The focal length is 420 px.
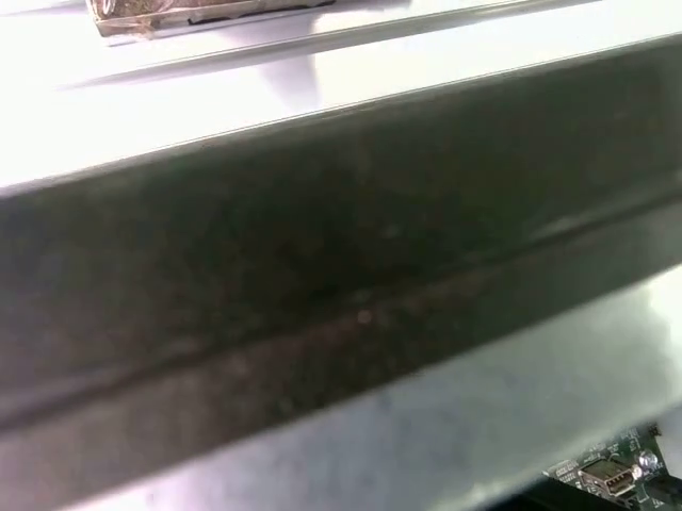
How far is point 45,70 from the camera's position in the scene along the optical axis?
18.5cm

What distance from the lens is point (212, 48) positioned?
0.662 ft

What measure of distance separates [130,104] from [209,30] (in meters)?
0.053

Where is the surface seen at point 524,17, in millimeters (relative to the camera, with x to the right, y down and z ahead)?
(106, -138, 238)

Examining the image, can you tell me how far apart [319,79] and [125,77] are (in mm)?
90

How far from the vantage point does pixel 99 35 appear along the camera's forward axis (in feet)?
0.627

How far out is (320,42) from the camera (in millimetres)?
213

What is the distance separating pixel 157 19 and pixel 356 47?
0.313 ft

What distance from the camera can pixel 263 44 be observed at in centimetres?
20.7

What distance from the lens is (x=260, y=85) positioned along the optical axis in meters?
0.205

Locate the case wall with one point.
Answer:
[341,267]

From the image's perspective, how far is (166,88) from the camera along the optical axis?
0.196m

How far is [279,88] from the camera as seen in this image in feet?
0.677

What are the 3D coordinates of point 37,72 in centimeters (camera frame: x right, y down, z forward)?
(-13.3, -8.3, 18.5)
